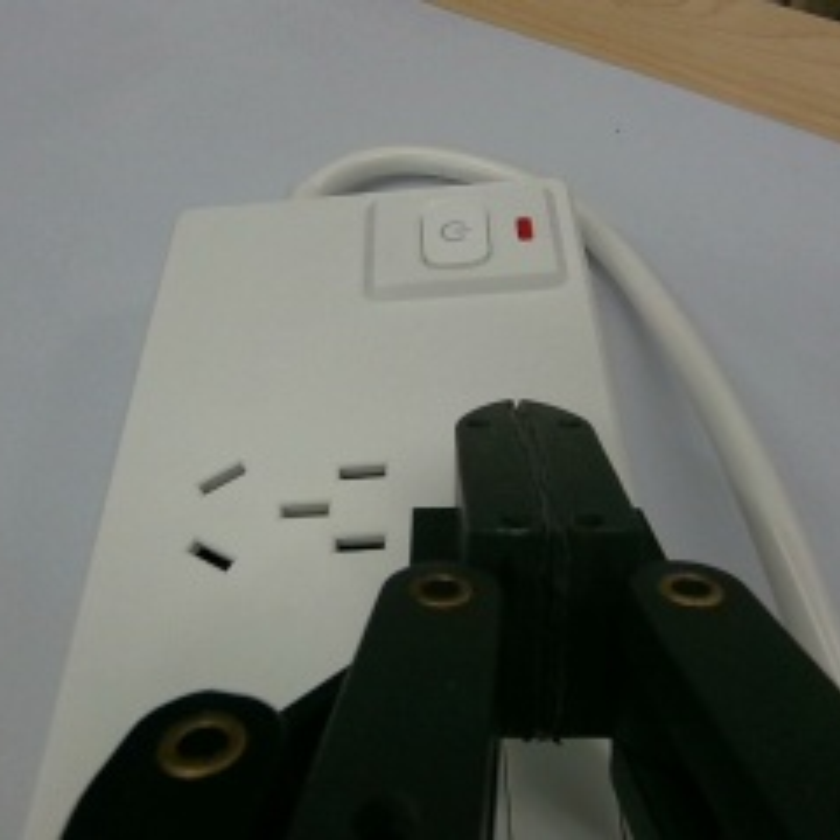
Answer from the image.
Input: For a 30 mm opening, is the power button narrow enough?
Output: Yes.
